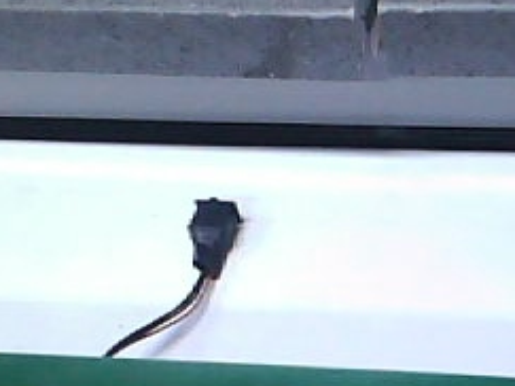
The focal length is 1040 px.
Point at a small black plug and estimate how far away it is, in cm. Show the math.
Position in the image: (217, 219)
Endpoints: (197, 270), (223, 202)
Apparent size = sqrt((223 - 197)^2 + (270 - 202)^2) = 73 px
Real size: about 3.6 cm
Distance from the camera = focal length * real size / apparent size = 1040 * 3.6 / 73 = 51.3 cm
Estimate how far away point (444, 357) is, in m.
0.456
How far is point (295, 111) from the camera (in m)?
0.535
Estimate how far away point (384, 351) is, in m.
0.461
